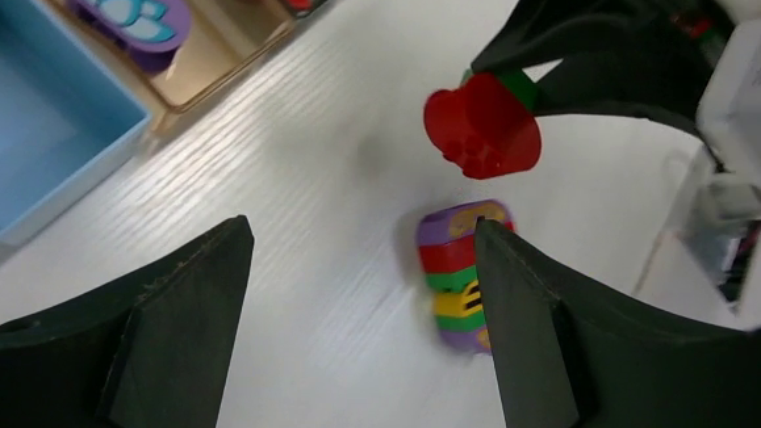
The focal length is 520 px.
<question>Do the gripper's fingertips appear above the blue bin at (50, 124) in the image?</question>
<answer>no</answer>
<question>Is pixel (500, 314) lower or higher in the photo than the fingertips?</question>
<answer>lower</answer>
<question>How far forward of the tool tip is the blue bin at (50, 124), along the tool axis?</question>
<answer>10.0 cm</answer>
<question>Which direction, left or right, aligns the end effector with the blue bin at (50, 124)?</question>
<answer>left</answer>
